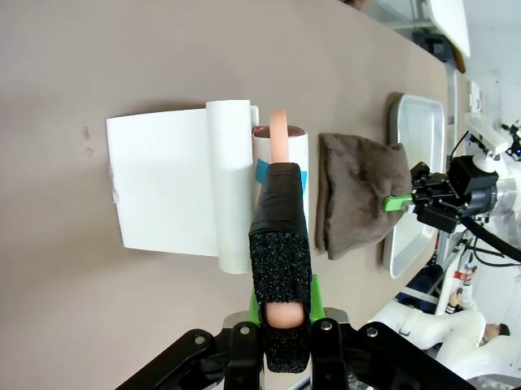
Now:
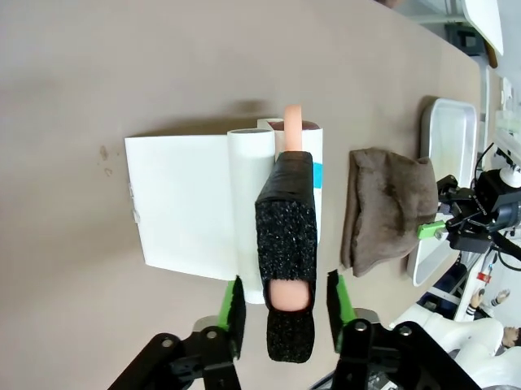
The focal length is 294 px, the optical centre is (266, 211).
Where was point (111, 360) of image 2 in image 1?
[90, 352]
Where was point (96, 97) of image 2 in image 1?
[81, 79]
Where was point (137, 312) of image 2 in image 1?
[115, 298]
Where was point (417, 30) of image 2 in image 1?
[382, 29]
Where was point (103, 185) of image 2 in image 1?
[84, 165]
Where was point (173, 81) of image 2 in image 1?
[153, 67]
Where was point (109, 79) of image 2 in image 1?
[94, 63]
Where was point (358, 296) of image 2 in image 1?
[336, 288]
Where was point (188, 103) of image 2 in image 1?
[166, 88]
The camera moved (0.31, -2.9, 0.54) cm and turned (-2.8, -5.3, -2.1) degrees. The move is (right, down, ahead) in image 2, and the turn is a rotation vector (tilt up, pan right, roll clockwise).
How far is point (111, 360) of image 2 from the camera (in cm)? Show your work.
In image 1: (90, 352)
Lens distortion: too large to triangulate
Estimated depth ≈ 22.4 cm
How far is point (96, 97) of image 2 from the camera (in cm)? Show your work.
In image 1: (81, 79)
Lens distortion: too large to triangulate
Estimated depth ≈ 16.8 cm
